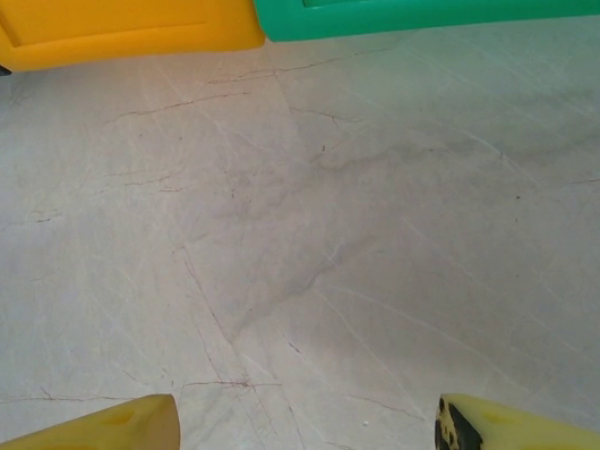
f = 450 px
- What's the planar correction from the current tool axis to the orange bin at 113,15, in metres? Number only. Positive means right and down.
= [-0.07, -0.08]
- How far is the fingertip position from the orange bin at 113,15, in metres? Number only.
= 0.15
